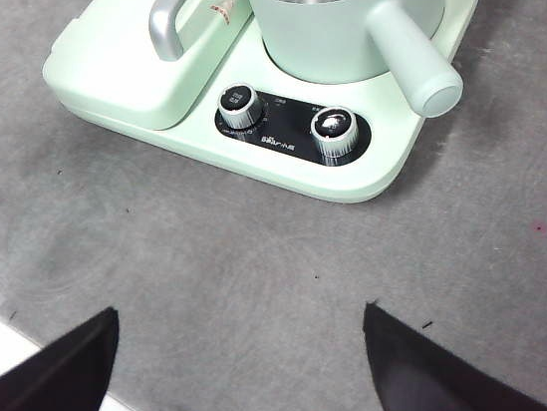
[request] What would you say the width of the knob near (238, 104) is? Answer in a sentence.
[reply] The knob near (238, 104) has a width of 3.2 cm.
[request] What's the camera's distance to the knob near (238, 104)? Answer in a sentence.
[reply] The knob near (238, 104) is at a depth of 35.9 cm.
